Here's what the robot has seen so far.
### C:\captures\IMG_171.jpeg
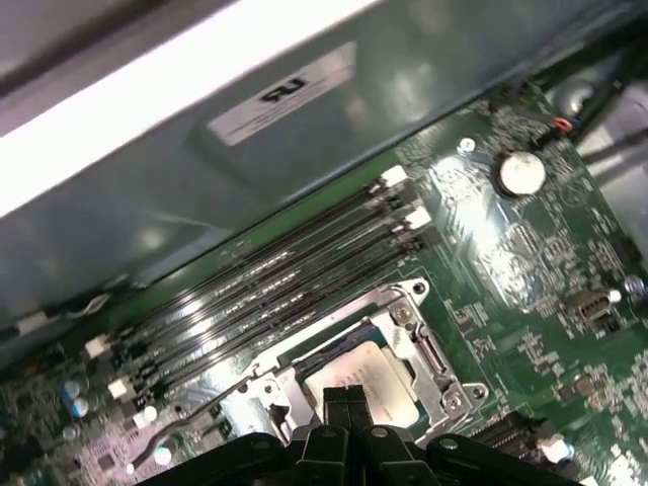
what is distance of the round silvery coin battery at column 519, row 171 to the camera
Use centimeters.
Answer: ~18.0 cm.
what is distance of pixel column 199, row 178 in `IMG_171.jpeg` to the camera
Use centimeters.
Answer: ~9.6 cm.
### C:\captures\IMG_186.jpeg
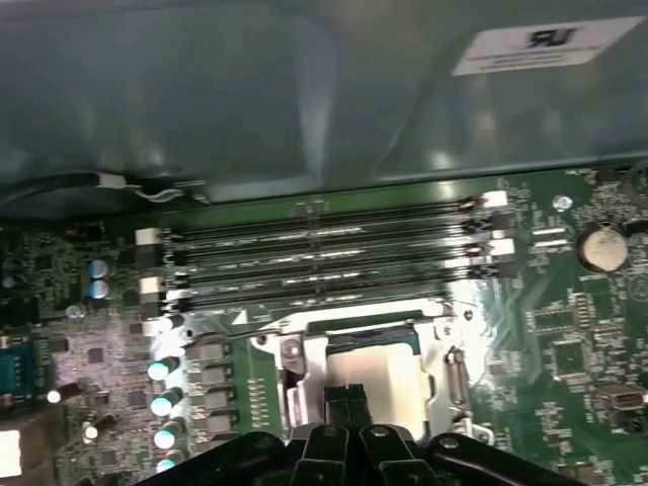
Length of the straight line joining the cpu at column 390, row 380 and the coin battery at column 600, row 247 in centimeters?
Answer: ~11.4 cm.
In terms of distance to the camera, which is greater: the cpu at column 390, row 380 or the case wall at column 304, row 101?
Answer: The cpu.
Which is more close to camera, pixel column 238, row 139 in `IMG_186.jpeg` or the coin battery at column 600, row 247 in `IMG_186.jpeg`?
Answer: Pixel column 238, row 139 in `IMG_186.jpeg`.
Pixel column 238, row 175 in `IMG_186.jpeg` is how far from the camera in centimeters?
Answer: ~15.8 cm.
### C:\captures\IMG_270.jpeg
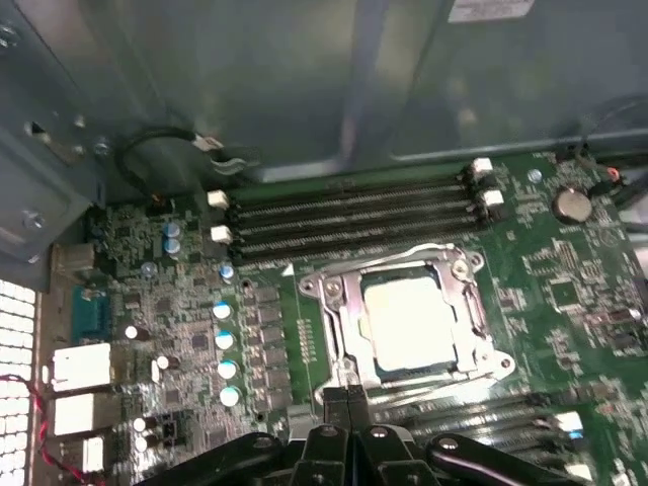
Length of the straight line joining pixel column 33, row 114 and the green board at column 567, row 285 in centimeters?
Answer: ~25.9 cm.
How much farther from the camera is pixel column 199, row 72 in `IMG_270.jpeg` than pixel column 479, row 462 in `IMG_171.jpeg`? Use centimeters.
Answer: 5.3 cm.
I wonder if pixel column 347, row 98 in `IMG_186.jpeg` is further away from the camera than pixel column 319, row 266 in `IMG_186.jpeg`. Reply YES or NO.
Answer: NO.
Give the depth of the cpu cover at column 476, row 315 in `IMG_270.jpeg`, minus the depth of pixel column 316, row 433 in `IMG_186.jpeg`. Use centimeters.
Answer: 9.6 cm.
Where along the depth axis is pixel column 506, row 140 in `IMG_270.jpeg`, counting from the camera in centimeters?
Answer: ~23.3 cm.
